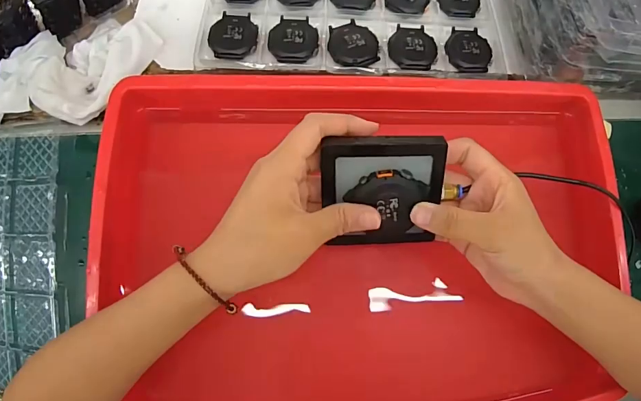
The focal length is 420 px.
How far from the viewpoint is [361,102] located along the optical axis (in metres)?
0.33

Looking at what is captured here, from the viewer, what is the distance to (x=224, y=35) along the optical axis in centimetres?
37.1

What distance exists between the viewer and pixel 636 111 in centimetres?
39.9

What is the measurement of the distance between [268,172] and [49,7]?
336 mm

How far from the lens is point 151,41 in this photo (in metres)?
0.38

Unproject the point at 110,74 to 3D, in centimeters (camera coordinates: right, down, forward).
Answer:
(-20.9, -11.4, 36.4)

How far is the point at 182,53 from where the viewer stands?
1.240 feet

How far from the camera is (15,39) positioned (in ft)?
1.12

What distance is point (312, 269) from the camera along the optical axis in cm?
35.5

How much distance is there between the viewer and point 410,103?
0.33 metres

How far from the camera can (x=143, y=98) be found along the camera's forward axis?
318 millimetres

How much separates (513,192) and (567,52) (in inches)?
6.15

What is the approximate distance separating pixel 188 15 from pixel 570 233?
0.44m

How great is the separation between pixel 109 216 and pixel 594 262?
417 millimetres

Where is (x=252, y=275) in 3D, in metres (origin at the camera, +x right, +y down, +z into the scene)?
(-0.039, 0.043, 0.238)

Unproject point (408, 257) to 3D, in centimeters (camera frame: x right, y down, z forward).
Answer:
(7.1, 4.8, 34.4)

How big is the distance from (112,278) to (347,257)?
19.5 centimetres
